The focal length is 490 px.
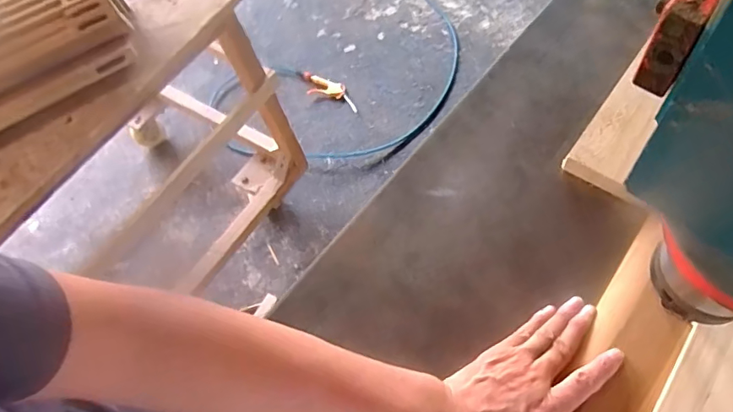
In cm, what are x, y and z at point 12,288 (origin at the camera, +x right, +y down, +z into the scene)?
(-18.8, 4.5, 29.4)

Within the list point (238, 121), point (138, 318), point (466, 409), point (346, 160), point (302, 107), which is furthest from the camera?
point (302, 107)

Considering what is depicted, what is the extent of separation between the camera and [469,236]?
1.626 ft

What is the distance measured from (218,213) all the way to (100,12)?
0.928m

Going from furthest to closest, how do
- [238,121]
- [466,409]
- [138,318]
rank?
1. [238,121]
2. [466,409]
3. [138,318]

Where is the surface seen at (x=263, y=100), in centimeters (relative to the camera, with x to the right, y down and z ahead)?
(-23.2, -24.3, 121.5)

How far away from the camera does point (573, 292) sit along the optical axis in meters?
0.438

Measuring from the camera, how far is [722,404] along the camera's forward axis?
352 mm

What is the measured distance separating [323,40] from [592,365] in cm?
181.3

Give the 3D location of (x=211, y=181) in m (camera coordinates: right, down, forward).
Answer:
(-0.518, -0.082, 1.798)

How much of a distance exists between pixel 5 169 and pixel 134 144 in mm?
1074

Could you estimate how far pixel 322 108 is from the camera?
182.3 centimetres

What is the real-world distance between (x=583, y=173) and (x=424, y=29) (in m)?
1.546

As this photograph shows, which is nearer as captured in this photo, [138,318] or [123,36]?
[138,318]

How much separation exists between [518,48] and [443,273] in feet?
1.036

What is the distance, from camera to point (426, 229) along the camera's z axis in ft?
1.664

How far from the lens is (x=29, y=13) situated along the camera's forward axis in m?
0.908

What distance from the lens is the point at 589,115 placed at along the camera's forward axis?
0.525 metres

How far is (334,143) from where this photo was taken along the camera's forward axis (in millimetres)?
1721

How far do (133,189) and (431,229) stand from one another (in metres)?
1.639

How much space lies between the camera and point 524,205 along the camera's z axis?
0.504m

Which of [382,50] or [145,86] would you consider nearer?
[145,86]
